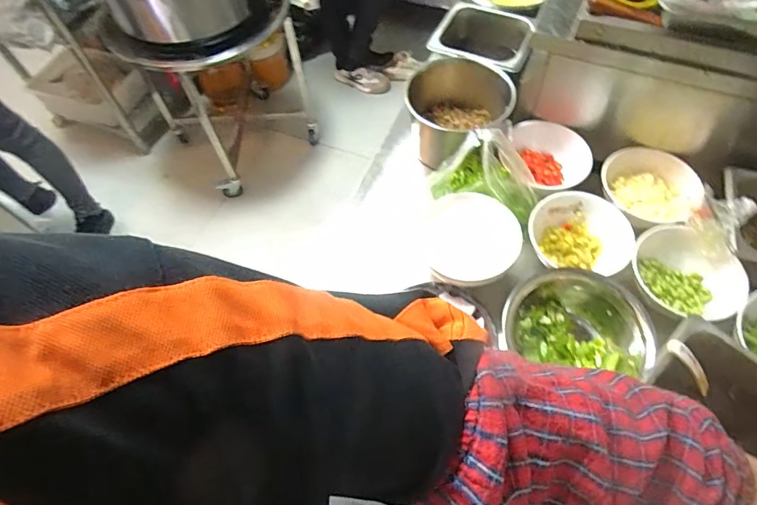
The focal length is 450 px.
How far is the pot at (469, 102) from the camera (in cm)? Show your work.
Edge pixels: (436, 55), (436, 170)
Physical span ≈ 20.6 cm
Span in pixels = 170 - 55 = 115 px
Distance from the camera = focal length × physical span / span in pixels = 450 × 20.6 / 115 = 80.6 cm
